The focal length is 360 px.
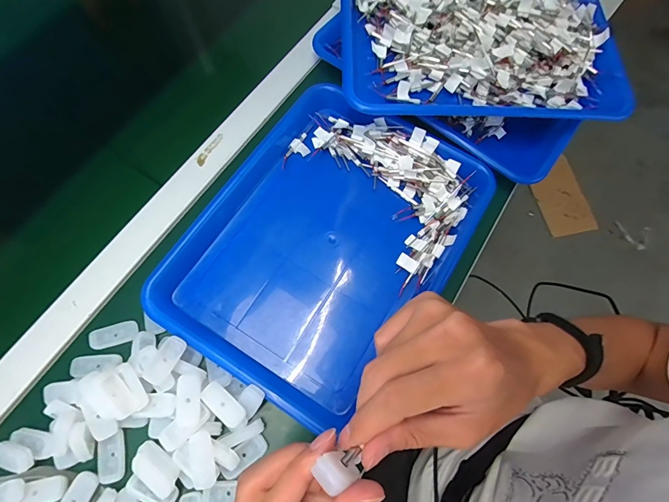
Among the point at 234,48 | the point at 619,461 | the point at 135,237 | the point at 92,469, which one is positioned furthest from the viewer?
the point at 234,48

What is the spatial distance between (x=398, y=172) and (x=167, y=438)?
0.337 m

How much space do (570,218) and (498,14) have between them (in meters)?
0.830

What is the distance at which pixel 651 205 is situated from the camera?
1.028 m

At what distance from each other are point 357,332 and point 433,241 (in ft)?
0.417

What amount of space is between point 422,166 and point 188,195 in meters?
0.263

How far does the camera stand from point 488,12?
42.3cm

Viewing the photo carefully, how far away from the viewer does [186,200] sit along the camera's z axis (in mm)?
397

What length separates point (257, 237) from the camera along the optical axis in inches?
15.31

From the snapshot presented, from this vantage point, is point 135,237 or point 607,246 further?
point 607,246

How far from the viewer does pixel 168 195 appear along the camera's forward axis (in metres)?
0.398

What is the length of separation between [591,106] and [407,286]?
289mm

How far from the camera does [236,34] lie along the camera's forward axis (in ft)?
2.779

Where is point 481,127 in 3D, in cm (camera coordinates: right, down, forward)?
(17.9, -15.0, 44.1)

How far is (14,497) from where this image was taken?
29.0 centimetres

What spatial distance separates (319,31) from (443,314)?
40.2 centimetres

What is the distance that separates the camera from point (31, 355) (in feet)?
1.100

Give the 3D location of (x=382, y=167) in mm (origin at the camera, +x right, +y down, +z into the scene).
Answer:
(55, -95, 415)

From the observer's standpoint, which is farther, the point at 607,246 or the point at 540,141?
the point at 607,246

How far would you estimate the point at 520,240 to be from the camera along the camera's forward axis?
1.080m

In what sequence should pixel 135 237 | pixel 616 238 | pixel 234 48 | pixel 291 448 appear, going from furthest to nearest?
pixel 616 238 > pixel 234 48 > pixel 135 237 > pixel 291 448

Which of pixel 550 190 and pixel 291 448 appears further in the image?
pixel 550 190

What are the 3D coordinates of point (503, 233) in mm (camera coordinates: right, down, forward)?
(510, -53, 1094)
